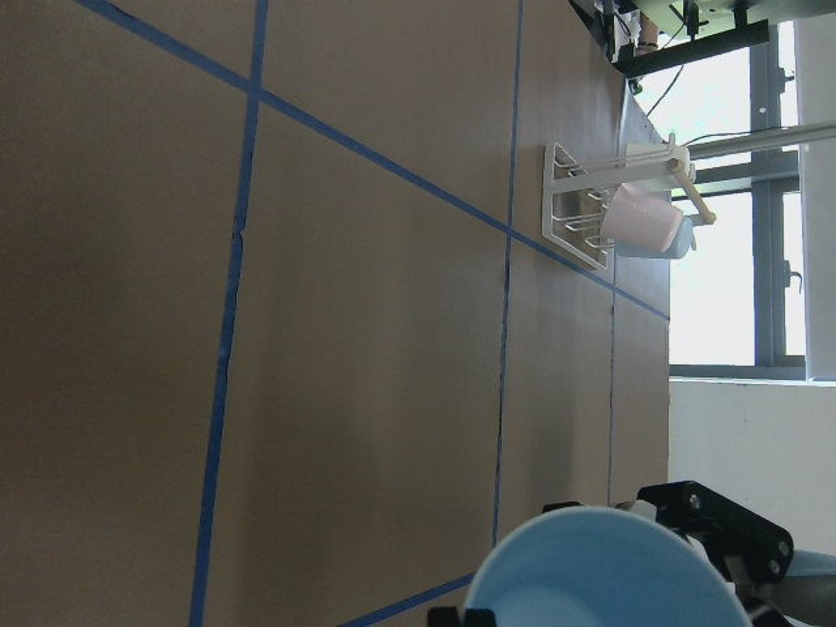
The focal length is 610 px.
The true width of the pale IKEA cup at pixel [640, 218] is 89 mm.
